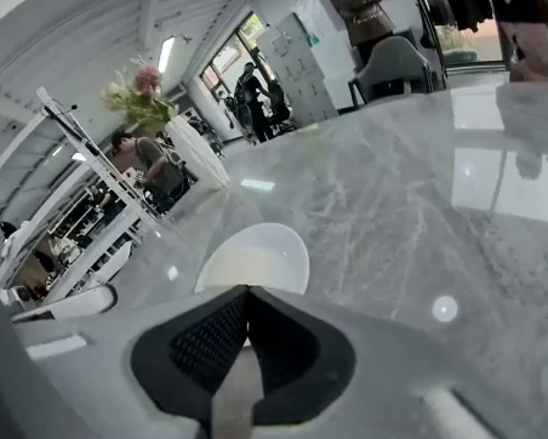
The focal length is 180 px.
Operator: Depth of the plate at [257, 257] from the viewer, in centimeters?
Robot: 23 centimeters.
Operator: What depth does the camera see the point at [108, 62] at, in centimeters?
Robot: 147 centimeters.
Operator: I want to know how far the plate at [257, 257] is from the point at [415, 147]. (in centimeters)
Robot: 26 centimeters.
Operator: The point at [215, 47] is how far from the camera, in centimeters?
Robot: 325 centimeters.
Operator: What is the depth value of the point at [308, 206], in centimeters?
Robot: 25 centimeters.
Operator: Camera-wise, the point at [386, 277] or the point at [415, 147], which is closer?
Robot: The point at [386, 277].
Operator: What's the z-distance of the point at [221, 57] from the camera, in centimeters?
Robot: 353 centimeters.
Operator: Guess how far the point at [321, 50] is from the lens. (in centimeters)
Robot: 183 centimeters.
